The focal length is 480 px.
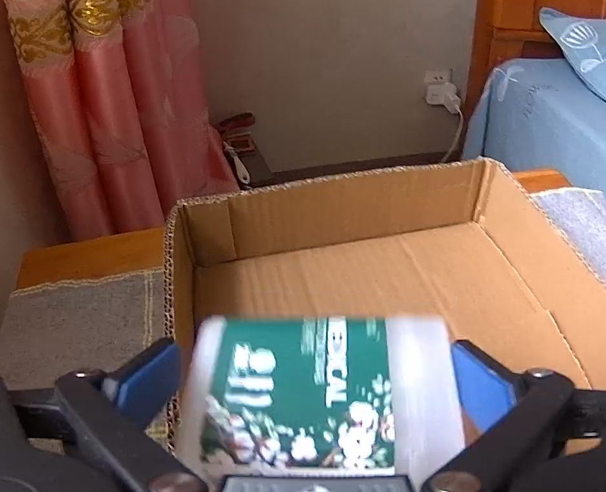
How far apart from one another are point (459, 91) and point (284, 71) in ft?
1.71

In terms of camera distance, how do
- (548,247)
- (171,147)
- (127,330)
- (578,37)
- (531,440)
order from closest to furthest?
(531,440)
(548,247)
(127,330)
(171,147)
(578,37)

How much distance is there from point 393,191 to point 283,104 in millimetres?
924

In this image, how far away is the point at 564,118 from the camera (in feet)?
2.73

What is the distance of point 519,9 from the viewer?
967 millimetres

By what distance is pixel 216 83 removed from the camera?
3.733 feet

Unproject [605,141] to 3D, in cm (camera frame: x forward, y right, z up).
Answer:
(74.8, 56.4, 19.2)

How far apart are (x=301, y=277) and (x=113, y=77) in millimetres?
283

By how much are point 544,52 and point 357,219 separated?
998mm

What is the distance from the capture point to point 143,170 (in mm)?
524

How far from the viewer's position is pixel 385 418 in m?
0.11

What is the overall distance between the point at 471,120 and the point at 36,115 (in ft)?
3.35

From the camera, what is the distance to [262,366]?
124mm

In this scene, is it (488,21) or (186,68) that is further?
(488,21)

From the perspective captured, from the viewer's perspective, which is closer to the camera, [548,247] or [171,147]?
[548,247]

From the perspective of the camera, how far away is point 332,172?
1378 millimetres

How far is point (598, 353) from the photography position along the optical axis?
0.831 ft

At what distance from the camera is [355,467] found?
0.348 feet

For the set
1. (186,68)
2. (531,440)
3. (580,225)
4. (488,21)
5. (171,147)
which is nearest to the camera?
(531,440)

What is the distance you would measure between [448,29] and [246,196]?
108.2cm

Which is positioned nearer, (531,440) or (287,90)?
(531,440)

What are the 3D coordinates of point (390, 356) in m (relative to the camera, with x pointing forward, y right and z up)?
(0.123, 0.023, -0.029)

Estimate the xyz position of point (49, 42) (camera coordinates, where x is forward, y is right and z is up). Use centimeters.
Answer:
(37.6, -24.2, 19.0)
